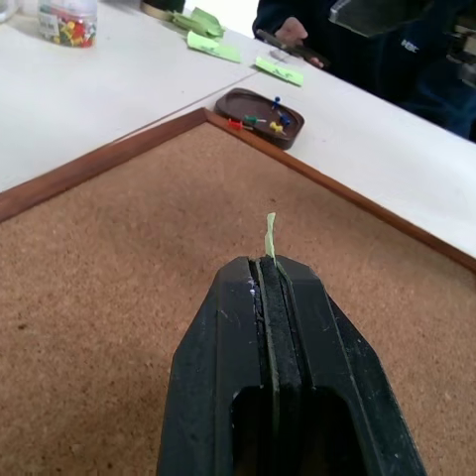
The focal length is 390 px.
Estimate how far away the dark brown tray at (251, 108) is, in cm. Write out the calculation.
Real size ~ 9.3 cm
Edge pixels: (224, 94), (299, 133)
Apparent size = sqrt((299 - 224)**2 + (133 - 94)**2) = 85 px
Depth = focal length * real size / apparent size = 390 * 9.3 / 85 = 42.7 cm
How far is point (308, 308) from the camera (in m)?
0.07
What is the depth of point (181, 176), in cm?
28.3
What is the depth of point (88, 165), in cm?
25.6
